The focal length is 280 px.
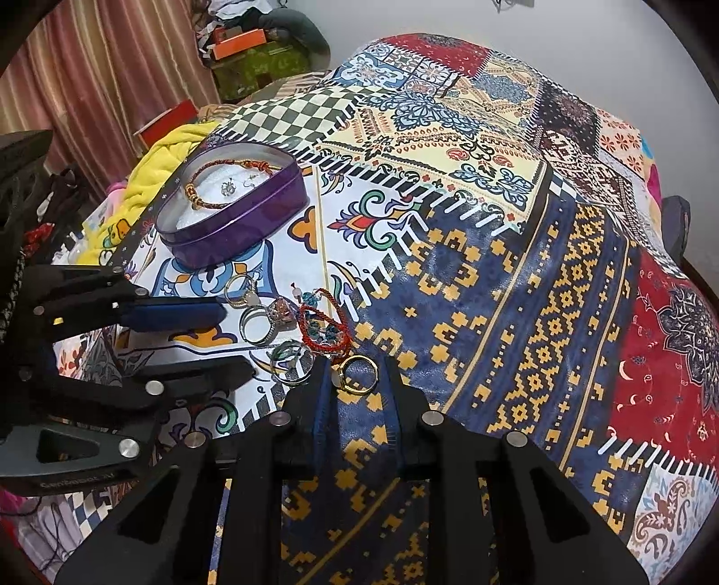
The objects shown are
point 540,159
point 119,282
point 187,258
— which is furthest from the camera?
point 540,159

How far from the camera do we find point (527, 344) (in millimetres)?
124

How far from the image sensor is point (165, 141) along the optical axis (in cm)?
37.8

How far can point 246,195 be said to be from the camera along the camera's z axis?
14.1 centimetres

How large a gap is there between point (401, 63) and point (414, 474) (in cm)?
64.1

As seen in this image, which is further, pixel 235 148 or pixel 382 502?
pixel 235 148

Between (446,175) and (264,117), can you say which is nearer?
(446,175)

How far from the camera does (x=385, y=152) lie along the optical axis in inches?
7.00

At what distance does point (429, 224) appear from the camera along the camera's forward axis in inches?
6.15

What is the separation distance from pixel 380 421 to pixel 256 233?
127 millimetres

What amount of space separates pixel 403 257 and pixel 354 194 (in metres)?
0.062

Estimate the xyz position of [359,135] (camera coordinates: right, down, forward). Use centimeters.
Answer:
(0.7, -12.8, 19.4)

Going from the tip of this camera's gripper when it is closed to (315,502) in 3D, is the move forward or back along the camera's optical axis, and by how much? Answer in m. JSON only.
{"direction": "back", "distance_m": 0.039}

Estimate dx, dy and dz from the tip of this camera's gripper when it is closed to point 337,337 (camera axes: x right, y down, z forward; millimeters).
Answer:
(-7, -18, 2)

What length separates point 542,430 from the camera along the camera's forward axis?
100mm

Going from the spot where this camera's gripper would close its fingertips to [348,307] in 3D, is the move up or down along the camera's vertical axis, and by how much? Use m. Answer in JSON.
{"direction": "up", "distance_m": 0.032}

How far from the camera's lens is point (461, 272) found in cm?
14.3

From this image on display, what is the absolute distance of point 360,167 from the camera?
18.3 cm

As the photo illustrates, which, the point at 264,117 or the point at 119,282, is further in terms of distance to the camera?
the point at 264,117

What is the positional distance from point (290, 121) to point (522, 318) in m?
0.257

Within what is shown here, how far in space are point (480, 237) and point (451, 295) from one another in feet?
0.124

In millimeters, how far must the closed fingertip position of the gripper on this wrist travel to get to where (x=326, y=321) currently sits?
29

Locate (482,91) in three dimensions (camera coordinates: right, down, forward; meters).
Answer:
(0.254, -0.395, 0.376)

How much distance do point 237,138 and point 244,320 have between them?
0.208 meters

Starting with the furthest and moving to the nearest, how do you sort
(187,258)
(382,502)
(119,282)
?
(187,258) → (119,282) → (382,502)

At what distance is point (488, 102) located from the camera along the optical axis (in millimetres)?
367

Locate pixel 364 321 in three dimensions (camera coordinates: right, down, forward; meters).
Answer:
(0.007, 0.012, 0.135)
